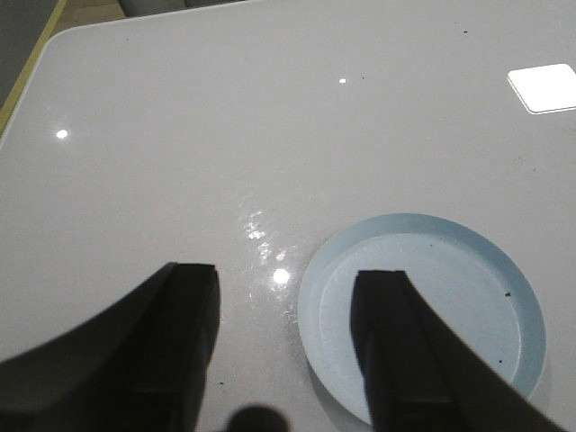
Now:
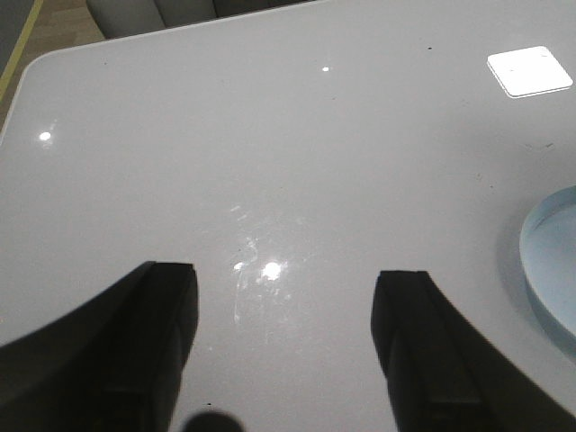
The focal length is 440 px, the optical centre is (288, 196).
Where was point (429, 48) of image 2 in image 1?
[465, 31]
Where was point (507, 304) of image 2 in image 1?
[550, 291]
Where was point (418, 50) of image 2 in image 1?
[451, 34]
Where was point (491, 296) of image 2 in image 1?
[533, 282]
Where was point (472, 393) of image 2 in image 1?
on the gripper
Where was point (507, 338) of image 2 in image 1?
[551, 327]
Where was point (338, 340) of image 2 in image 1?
hidden
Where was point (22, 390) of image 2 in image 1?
on the gripper
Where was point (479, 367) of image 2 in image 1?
on the gripper
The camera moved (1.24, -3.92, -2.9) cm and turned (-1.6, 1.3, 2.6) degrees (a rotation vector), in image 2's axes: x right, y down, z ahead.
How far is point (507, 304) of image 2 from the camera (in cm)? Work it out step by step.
Match in image 1: (550, 291)
Lens distortion: small
With the camera's turn undone = (550, 291) rotated by (1.6, -1.3, -2.6) degrees = (539, 266)
Shift in y = 266 - 304 = -38 px
Pixels from centre = 266 - 196 = 70 px
Depth = (focal length * move down - pixels from centre * move ahead) / shift = (440 * (-3.92) - 70 * (-2.9)) / (-38) = (-1724.8 - (-203)) / (-38) = -1521.8 / (-38) = 40.0 cm
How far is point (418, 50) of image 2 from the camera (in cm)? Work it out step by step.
Match in image 1: (451, 34)
Lens distortion: small
With the camera's turn undone = (451, 34) rotated by (1.6, -1.3, -2.6) degrees = (434, 14)
Shift in y = 14 - 50 = -36 px
Pixels from centre = 14 - 196 = -182 px
Depth = (focal length * move down - pixels from centre * move ahead) / shift = (440 * (-3.92) - (-182) * (-2.9)) / (-36) = (-1724.8 - 527.8) / (-36) = -2252.6 / (-36) = 62.6 cm
